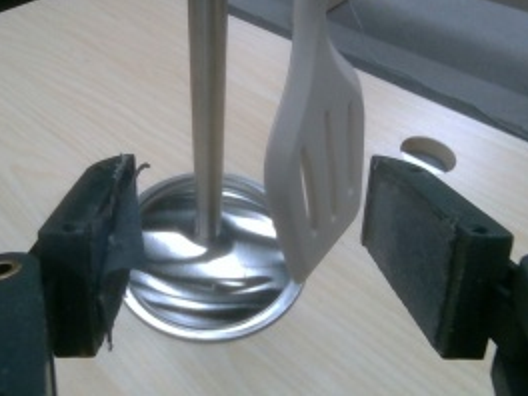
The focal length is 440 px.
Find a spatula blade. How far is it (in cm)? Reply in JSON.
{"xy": [319, 137], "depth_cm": 18.2}
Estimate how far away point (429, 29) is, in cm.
211.4
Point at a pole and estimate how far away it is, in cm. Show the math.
Position in the image: (209, 67)
Edge pixels: (191, 81), (225, 81)
Span in the image = 225 - 191 = 34 px
Real span ≈ 1.7 cm
Distance = focal length * real span / span in the image = 440 * 1.7 / 34 = 22.0 cm
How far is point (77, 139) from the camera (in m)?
0.417
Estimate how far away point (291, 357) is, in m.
0.273
